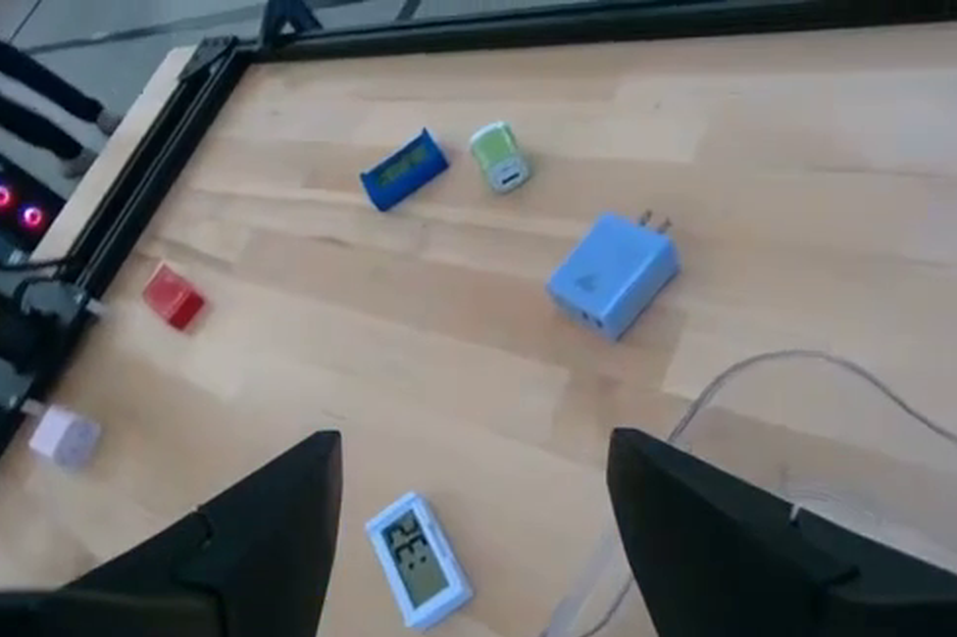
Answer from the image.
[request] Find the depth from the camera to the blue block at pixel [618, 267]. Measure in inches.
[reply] ~13.1 inches
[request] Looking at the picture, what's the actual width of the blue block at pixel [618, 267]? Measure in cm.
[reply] ~5.9 centimetres
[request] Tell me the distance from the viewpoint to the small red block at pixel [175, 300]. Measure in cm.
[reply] ~53.3 centimetres
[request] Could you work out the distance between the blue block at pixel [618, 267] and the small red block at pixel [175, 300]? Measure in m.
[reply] ~0.368 metres
